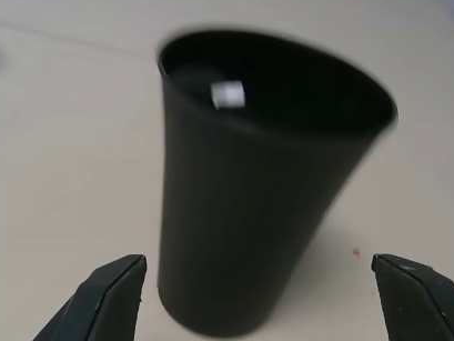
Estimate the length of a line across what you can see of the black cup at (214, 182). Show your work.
Actual size ≈ 11.3 cm
Edges: (159, 269), (303, 45)
Size in pixels = √((303 − 159)² + (269 − 45)²) = 266 px
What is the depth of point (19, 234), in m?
0.224
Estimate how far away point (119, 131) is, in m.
0.311
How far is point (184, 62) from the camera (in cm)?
15.7
